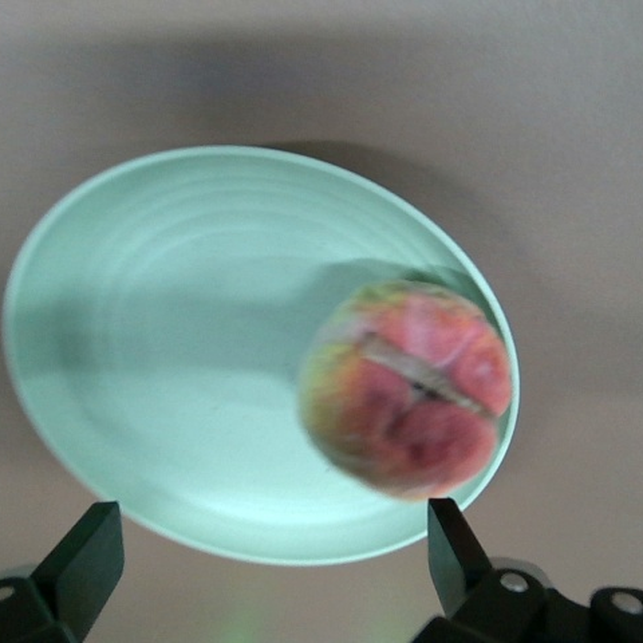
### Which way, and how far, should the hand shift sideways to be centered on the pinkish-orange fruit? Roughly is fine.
The left/right gap between the gripper fingers and the pinkish-orange fruit measures 5 centimetres to the right.

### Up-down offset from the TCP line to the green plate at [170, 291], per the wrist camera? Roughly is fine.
In the gripper frame, the vertical correction needed to align with the green plate is 7 centimetres up.

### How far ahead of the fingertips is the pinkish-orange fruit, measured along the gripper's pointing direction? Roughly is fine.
In the gripper's forward direction, the gap from the tips to the pinkish-orange fruit measures 4 centimetres.

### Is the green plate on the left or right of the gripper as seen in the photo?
To grasp the green plate, the jaws have to slide left.

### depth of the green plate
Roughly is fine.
The distance from the camera to the green plate is 23 centimetres.

